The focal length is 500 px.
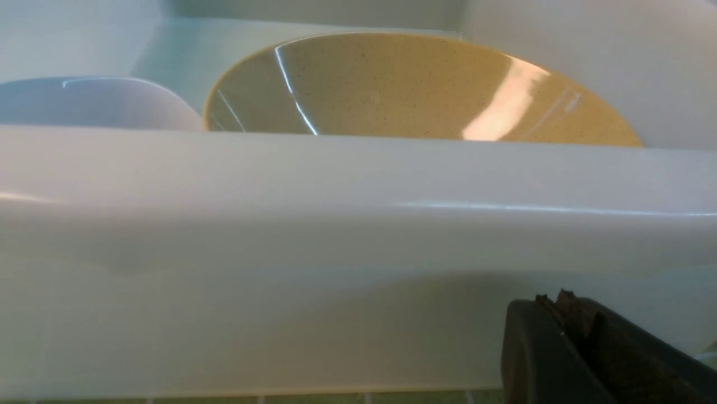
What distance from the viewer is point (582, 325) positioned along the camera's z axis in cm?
10.1

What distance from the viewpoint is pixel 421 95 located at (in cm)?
34.5

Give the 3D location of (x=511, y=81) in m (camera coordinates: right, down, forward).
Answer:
(0.098, -0.082, 0.329)

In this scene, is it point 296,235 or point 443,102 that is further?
point 443,102

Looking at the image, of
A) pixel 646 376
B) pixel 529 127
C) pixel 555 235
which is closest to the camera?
pixel 646 376

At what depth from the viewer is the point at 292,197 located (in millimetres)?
108

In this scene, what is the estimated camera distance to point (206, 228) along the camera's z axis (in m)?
0.107

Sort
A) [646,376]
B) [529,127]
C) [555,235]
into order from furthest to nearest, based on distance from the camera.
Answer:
[529,127] → [555,235] → [646,376]

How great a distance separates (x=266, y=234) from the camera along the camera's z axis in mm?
110

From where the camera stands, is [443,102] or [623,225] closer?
[623,225]

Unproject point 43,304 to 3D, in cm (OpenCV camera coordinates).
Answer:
(-7.9, 2.4, 12.7)

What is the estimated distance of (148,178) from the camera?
0.348ft

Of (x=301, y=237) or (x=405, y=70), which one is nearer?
(x=301, y=237)

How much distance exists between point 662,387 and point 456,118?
27.2 centimetres

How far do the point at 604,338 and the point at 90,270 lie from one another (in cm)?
11.1

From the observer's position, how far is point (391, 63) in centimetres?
34.3

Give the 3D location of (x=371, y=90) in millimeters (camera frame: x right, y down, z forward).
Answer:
(7, -80, 343)

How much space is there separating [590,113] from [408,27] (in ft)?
1.081

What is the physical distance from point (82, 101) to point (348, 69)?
16.4 centimetres

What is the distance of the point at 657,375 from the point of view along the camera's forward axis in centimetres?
8.6

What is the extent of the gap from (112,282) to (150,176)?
0.034 metres

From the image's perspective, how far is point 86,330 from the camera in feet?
0.456

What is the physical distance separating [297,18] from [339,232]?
1.643 feet
